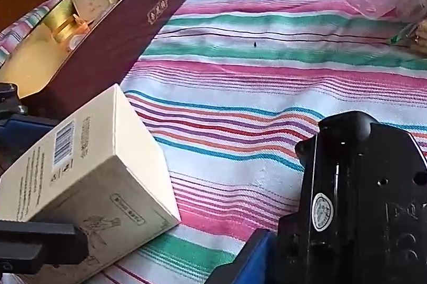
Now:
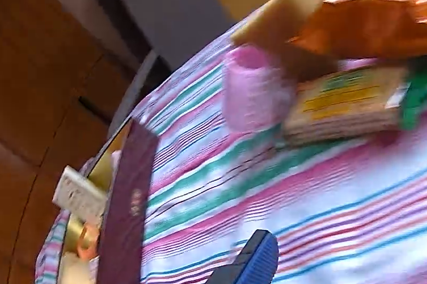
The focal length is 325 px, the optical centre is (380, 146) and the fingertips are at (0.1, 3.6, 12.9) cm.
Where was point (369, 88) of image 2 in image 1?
out of view
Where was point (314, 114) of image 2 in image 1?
out of view
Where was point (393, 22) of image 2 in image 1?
out of view
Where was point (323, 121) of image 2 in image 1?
out of view
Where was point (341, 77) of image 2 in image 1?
out of view
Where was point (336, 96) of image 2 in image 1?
out of view
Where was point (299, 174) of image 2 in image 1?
[410, 78]
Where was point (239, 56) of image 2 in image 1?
out of view
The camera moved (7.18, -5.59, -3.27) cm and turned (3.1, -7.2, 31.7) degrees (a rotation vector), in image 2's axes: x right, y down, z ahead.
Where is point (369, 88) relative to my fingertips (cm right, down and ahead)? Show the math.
In image 1: out of view, so can't triangulate
Depth ≈ 19.7 cm
Right of the camera = (x − centre x) × depth / focal length = (369 − 380) × 19.7 / 325 = -0.7 cm
Down from the camera = (y − centre y) × depth / focal length = (88 − 146) × 19.7 / 325 = -3.5 cm
From the fingertips = (right, down, depth) − fingertips = (-0.7, -3.5, 19.7) − (0.1, 3.6, 12.9) = (-0.8, -7.1, 6.8) cm
Between the fingers? no
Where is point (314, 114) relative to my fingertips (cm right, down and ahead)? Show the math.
In image 1: out of view, so can't triangulate
Depth ≈ 20.6 cm
Right of the camera = (x − centre x) × depth / focal length = (314 − 380) × 20.6 / 325 = -4.2 cm
Down from the camera = (y − centre y) × depth / focal length = (114 − 146) × 20.6 / 325 = -2.0 cm
From the fingertips = (right, down, depth) − fingertips = (-4.2, -2.0, 20.6) − (0.1, 3.6, 12.9) = (-4.3, -5.6, 7.7) cm
Between the fingers? no
